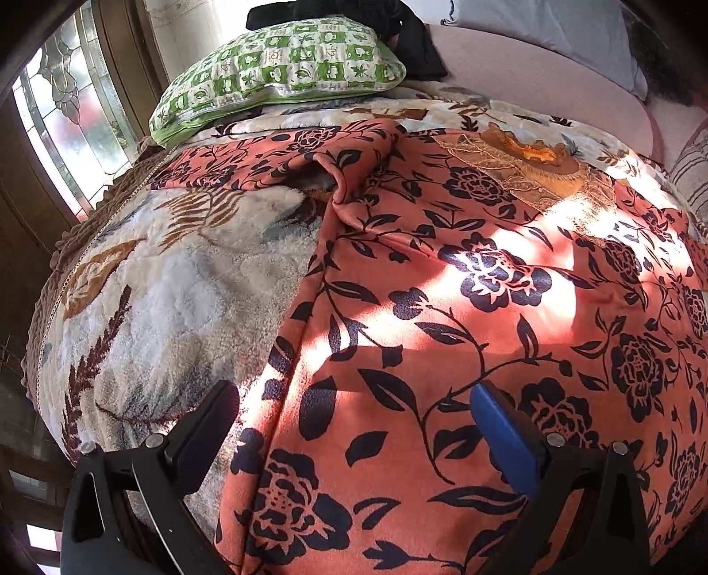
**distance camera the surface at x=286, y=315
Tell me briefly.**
It's roughly 15.4 cm from the lens.

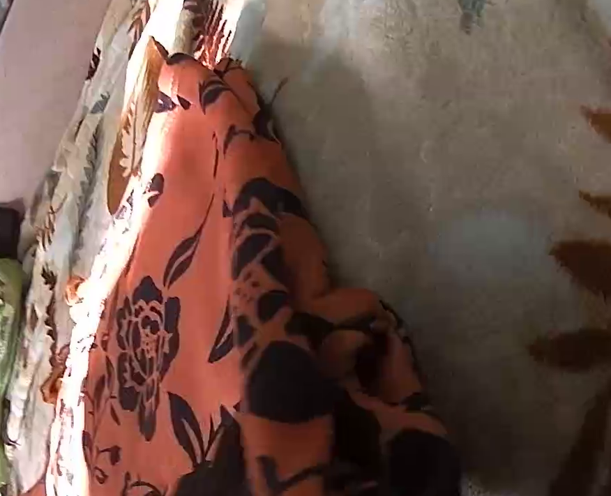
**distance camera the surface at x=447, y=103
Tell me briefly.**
It's roughly 11.3 cm from the lens.

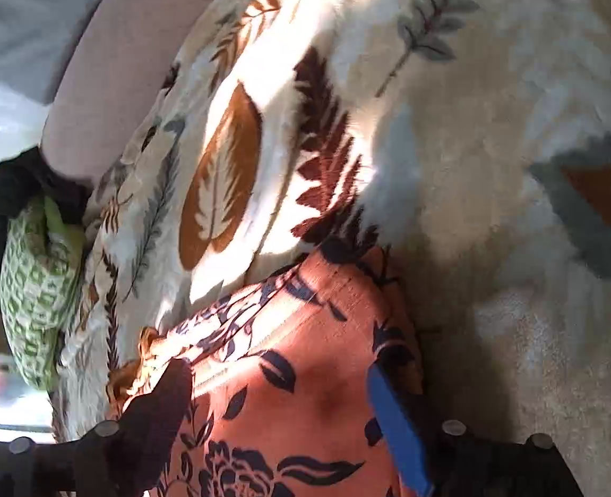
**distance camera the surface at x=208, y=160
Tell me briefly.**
It's roughly 29.7 cm from the lens.

